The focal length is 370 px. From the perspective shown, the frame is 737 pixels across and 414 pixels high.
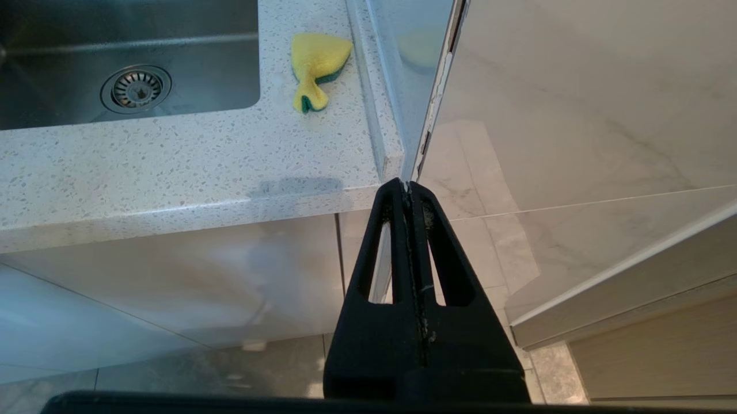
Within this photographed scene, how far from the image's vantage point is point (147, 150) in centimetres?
31.6

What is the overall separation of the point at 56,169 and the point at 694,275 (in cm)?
86.4

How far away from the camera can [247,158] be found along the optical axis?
0.318 meters

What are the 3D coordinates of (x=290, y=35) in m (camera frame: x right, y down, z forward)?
(-0.085, -0.183, 0.389)

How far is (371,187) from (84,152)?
246mm

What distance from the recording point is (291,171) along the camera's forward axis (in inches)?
12.38

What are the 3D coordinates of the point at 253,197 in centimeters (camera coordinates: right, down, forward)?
(-9.6, -0.9, 30.2)

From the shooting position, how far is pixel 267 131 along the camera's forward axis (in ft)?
1.089

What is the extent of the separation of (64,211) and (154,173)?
2.75 inches

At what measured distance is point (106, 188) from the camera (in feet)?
0.976

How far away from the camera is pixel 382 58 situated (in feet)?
1.052

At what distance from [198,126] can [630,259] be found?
0.722m

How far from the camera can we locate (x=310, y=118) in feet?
1.116

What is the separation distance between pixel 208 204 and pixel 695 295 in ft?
2.585

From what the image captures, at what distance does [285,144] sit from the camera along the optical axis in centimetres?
32.6

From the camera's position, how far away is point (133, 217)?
0.291 metres

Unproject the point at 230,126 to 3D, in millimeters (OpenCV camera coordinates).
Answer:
(-126, -74, 332)

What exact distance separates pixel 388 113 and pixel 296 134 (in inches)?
3.46
